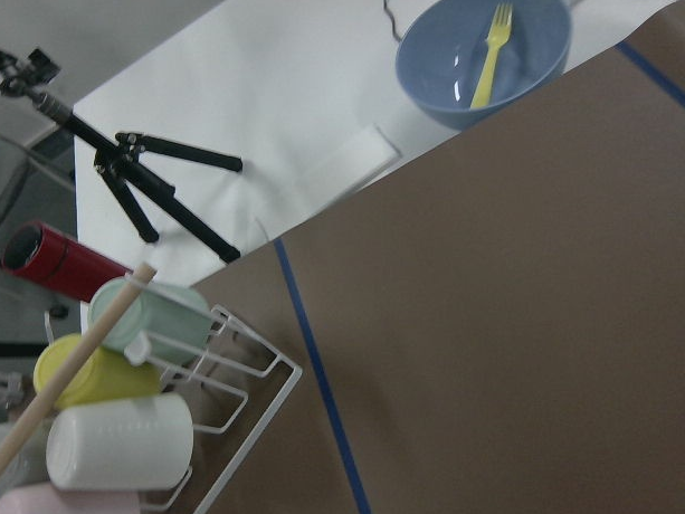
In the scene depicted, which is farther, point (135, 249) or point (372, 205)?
point (135, 249)

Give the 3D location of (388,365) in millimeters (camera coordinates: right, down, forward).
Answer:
(40, 96, 456)

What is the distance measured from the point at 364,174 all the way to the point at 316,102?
0.17 meters

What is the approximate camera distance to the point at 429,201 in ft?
1.66

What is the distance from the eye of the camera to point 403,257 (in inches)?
19.41

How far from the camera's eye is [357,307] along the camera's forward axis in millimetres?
492

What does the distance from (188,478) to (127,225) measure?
462mm

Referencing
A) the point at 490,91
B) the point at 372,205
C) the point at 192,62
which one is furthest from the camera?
the point at 192,62

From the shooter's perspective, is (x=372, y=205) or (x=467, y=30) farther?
(x=467, y=30)

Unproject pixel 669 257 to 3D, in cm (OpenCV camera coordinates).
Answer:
(25.2, 0.0, 39.8)

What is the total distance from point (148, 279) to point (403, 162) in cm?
38.4

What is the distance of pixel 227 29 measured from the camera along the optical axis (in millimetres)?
961

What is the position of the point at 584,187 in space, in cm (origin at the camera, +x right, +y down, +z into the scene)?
(21.0, -6.0, 44.8)

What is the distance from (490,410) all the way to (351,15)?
26.30 inches

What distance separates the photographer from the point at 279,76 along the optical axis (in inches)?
33.03

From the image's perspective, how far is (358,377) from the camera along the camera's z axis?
1.520 feet

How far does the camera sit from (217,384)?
0.50 m

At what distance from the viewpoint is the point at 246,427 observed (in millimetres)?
485

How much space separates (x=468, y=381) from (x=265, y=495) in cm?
20.4

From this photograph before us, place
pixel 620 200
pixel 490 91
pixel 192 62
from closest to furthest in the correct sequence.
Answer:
1. pixel 620 200
2. pixel 490 91
3. pixel 192 62

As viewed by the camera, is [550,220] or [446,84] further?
[446,84]

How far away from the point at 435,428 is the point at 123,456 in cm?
23.5

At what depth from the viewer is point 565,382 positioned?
0.39 meters
